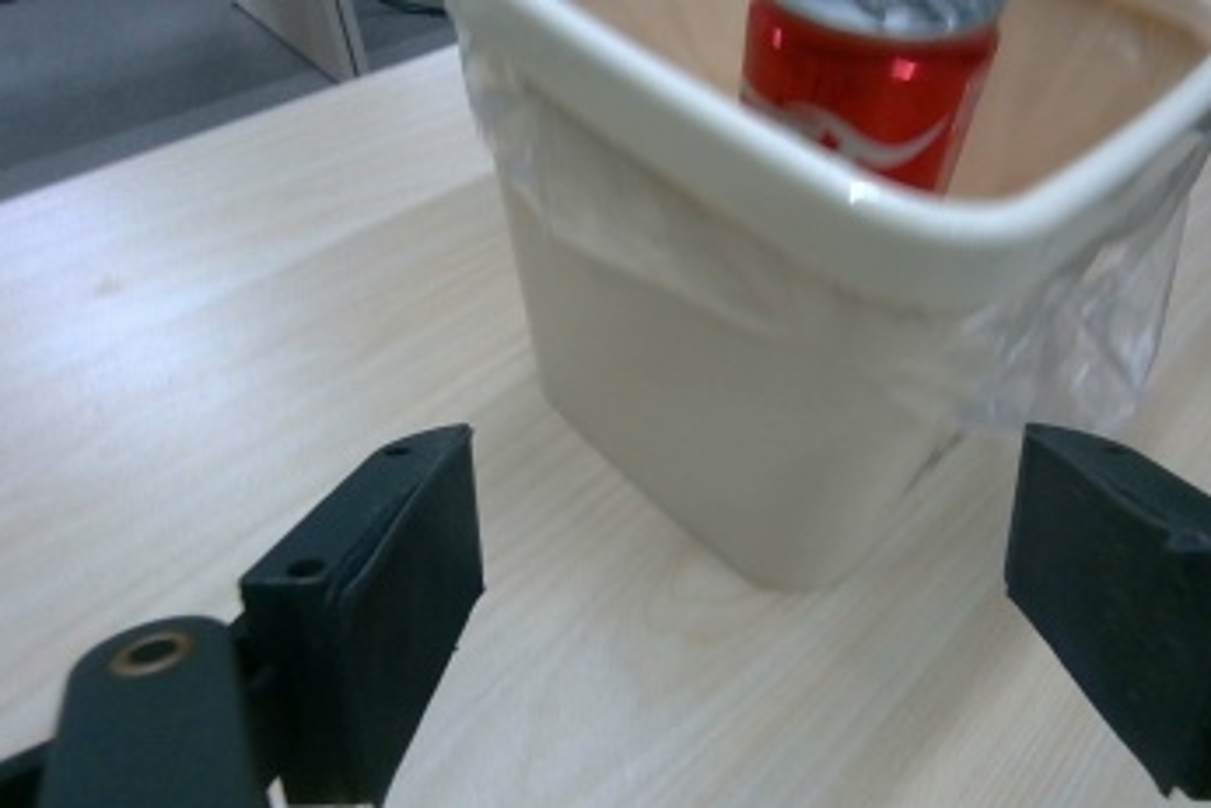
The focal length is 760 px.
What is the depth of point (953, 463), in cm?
28.0
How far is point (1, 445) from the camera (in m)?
0.25
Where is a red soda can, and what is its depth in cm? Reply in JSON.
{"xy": [866, 68], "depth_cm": 15.3}
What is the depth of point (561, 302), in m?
0.23
